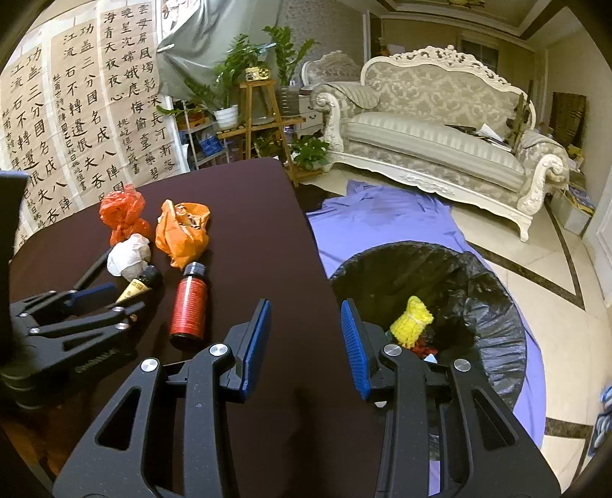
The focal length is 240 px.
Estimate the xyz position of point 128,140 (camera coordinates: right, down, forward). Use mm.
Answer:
(-874, -523, 818)

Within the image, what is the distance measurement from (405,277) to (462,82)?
6.612 ft

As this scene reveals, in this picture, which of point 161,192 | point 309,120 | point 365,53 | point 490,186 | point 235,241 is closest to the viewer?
point 235,241

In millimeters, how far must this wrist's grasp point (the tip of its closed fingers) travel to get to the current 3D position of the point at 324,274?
63

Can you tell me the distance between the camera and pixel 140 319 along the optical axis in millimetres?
154

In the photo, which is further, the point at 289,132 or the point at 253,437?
the point at 289,132

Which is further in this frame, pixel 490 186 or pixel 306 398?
pixel 490 186

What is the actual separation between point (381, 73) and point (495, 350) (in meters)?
2.247

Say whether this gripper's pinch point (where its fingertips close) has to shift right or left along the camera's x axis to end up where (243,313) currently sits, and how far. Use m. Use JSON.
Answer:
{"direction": "left", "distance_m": 0.048}

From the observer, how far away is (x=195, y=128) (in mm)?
1263

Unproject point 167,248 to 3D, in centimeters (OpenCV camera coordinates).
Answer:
(-12.6, 0.1, 18.7)

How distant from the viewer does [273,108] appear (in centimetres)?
123.3

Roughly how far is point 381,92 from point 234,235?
6.966ft

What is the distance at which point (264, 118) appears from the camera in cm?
131.0

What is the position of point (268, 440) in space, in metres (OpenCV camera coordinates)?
(-0.021, 0.106, 0.097)

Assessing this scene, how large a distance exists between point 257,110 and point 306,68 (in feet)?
6.195

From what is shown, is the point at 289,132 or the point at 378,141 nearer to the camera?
the point at 378,141

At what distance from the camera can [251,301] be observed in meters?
0.171

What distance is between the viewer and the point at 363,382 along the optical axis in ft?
0.223

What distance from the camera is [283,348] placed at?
0.142 m

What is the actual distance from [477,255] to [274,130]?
1.430 m

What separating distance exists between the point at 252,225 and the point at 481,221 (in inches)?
62.51

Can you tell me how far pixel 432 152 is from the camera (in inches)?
47.87

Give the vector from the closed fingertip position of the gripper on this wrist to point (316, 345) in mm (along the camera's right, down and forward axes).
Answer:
(5, 26, 14)

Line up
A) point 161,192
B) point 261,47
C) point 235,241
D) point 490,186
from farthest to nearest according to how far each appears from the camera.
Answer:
point 490,186 → point 261,47 → point 161,192 → point 235,241

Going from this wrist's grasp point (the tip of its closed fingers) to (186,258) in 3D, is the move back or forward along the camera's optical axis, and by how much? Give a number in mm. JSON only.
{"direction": "forward", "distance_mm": 54}

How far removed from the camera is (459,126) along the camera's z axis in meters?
1.377
